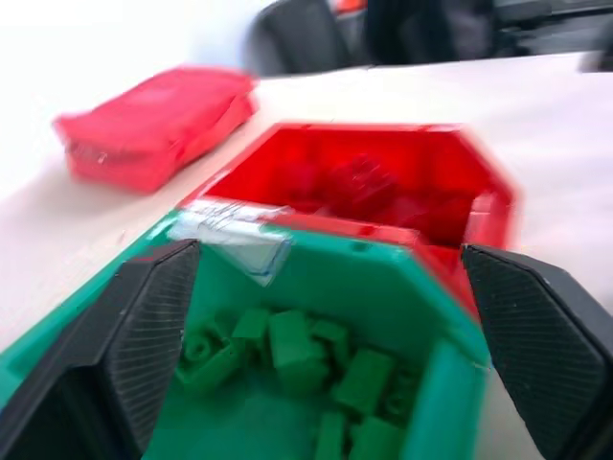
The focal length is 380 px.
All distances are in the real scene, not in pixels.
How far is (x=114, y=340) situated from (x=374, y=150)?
0.762 feet

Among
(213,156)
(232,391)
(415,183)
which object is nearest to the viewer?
(232,391)

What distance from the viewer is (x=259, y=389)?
0.203m

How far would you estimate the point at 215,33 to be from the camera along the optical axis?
2.647ft

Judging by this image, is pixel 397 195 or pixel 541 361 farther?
pixel 397 195

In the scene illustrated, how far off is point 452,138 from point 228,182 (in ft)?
0.479

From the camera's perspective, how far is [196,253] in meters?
0.098

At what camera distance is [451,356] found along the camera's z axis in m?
0.148

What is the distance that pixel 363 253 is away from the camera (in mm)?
156

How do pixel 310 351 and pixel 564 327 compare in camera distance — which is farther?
pixel 310 351

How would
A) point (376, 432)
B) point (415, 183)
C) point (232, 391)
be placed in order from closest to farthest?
point (376, 432) → point (232, 391) → point (415, 183)

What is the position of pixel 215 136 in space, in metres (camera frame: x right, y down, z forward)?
(-0.120, -0.125, 0.496)

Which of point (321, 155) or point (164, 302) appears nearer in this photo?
point (164, 302)

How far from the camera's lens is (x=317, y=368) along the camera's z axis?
18.5 centimetres

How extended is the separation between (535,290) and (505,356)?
0.060 ft

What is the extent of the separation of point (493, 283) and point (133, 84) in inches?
26.87

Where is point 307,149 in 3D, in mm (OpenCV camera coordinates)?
(1, -63, 292)

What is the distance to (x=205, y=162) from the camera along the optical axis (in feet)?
1.708

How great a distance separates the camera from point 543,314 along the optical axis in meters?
0.068

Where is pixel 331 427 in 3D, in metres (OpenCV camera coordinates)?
(0.012, 0.089, 0.170)

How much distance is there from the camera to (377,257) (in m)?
0.152

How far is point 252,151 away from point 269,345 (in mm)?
139

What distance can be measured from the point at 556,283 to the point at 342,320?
0.129m
